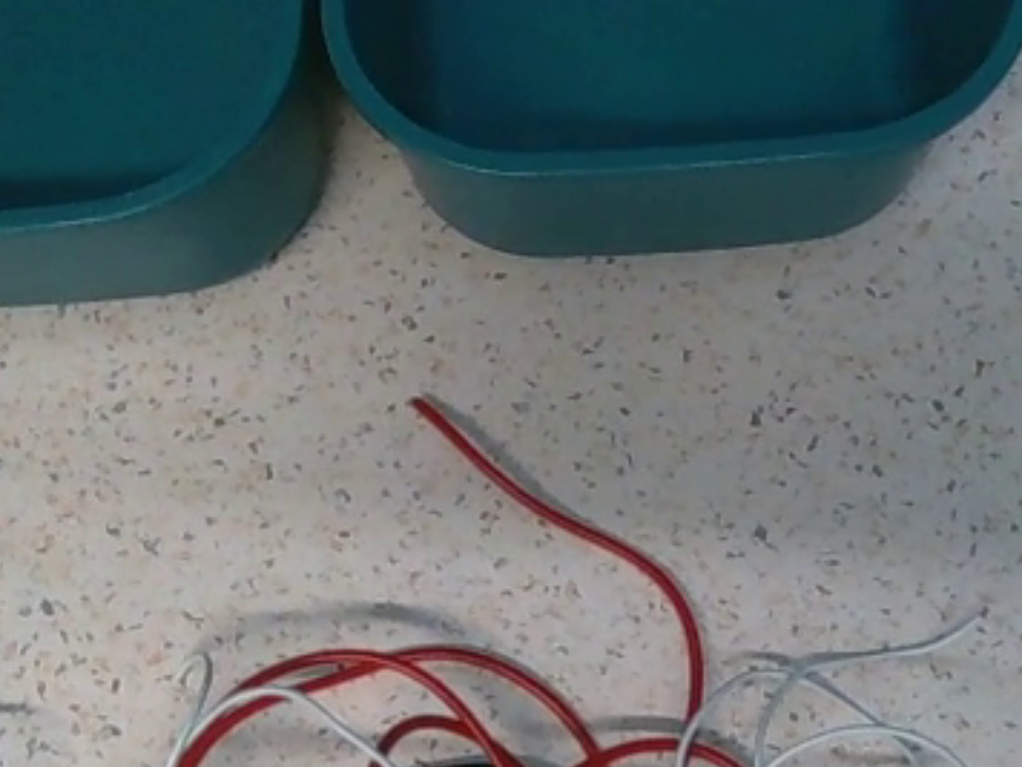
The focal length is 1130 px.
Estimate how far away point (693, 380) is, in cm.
30.2
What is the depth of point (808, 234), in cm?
29.6
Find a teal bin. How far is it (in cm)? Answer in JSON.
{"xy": [615, 50], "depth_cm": 32.3}
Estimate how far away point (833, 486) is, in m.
0.29
